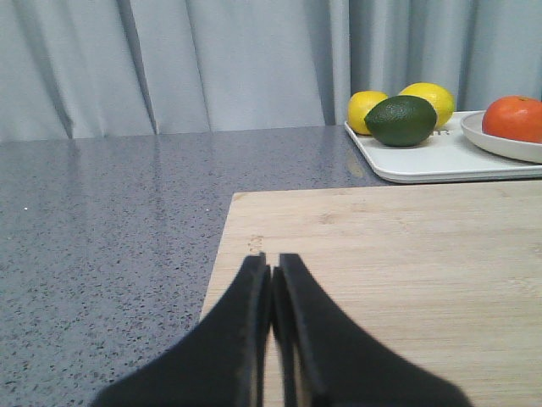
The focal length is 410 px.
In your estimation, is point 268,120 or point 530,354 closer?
point 530,354

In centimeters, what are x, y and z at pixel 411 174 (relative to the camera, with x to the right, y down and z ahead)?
(14.0, -1.0, 41.7)

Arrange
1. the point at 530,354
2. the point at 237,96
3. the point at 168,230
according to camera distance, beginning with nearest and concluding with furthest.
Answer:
the point at 530,354 < the point at 168,230 < the point at 237,96

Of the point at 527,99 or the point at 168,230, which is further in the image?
the point at 527,99

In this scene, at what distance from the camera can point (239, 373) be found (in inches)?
2.49

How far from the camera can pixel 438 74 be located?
68.1cm

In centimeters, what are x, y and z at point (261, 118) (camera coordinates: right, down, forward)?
(-1.7, -10.9, 68.1)

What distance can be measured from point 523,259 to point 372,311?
11.3 cm

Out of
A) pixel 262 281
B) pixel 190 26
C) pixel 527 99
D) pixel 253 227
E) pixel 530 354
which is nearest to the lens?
pixel 262 281

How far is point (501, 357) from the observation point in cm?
18.9

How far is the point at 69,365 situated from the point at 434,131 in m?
0.541

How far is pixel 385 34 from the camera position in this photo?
654mm

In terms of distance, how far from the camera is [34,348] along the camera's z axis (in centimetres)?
23.2

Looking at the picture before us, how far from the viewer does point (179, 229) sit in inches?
14.15

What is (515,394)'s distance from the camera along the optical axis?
0.170 m

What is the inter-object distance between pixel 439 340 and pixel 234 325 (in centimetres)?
15.6

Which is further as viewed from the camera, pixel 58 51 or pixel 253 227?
pixel 58 51

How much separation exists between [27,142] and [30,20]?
0.626 ft

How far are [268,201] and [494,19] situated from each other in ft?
1.765

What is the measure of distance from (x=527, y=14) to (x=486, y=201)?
0.458 metres

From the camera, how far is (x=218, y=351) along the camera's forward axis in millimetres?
70

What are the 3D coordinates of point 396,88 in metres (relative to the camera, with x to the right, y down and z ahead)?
(0.215, -0.165, 0.718)

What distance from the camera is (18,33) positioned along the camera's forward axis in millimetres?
612
